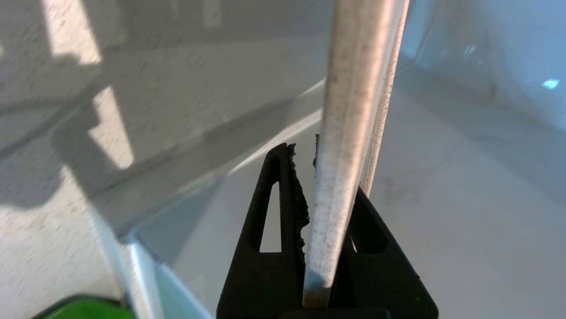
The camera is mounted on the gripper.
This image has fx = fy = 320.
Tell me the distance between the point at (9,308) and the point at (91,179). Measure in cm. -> Around 13.2 centimetres, point to point.
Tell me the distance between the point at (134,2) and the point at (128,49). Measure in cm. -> Around 3.3 centimetres, point to point.
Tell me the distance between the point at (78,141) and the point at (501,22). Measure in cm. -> Around 65.4 centimetres, point to point.
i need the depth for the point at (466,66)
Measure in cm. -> The depth is 62.9 centimetres.
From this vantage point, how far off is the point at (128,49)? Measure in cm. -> Roughly 23.4 centimetres.
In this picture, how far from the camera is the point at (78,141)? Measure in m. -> Its depth is about 0.241 metres.
